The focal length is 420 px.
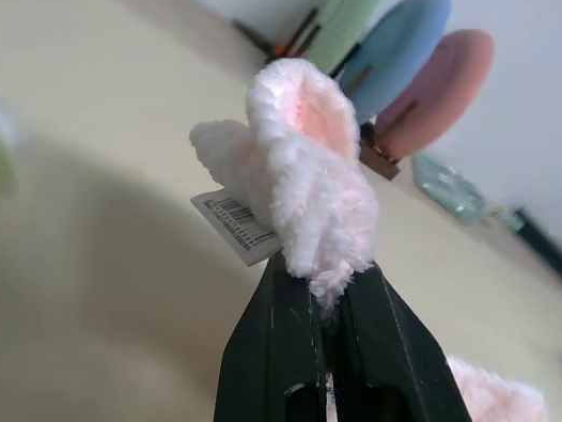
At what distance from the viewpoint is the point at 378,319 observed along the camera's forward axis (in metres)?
0.067

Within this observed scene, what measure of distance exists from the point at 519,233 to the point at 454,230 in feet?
1.079

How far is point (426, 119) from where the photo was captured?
47.8 cm

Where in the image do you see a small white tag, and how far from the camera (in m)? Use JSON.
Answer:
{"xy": [236, 224], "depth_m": 0.100}

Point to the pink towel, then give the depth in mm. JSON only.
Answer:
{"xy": [307, 170], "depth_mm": 81}

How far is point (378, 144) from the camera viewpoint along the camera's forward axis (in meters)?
0.541

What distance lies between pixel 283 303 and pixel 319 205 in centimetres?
2.0

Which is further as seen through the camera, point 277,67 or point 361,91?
point 361,91

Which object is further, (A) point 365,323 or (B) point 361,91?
(B) point 361,91

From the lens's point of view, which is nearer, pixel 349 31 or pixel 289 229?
pixel 289 229

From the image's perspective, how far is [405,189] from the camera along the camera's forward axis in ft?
1.888

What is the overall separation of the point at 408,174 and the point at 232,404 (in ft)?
2.013

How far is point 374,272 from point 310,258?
0.012 metres

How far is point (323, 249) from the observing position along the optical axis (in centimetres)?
7.4

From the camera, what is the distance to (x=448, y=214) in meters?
0.621

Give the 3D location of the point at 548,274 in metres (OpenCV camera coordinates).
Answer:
(0.500, 0.118, 0.786)

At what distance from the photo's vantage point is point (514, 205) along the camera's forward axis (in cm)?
84.5

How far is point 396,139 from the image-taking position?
0.517m

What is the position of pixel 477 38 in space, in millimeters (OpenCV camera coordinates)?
(217, -191, 470)
